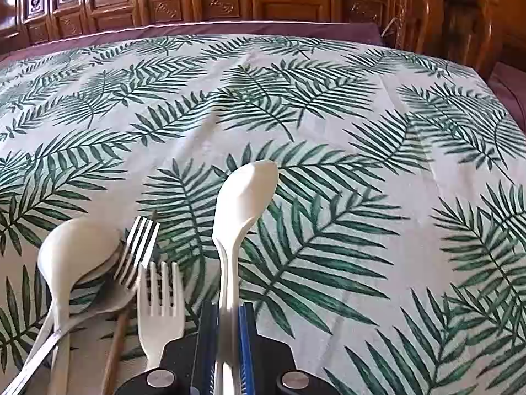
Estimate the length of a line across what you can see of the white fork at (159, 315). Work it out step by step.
Actual size ≈ 2.5 cm
Edge pixels: (137, 316), (185, 314)
Size in pixels = sqrt((185 - 137)^2 + (316 - 314)^2) = 48 px
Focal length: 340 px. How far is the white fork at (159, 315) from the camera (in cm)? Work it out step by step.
Distance from the camera = focal length * actual size / size in pixels = 340 * 2.5 / 48 = 17.7 cm
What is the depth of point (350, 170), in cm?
23.8
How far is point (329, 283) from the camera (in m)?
0.176
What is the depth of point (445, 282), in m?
0.167
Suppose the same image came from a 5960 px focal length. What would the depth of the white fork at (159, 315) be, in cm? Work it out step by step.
Distance from the camera = focal length * actual size / size in pixels = 5960 * 2.5 / 48 = 310.4 cm
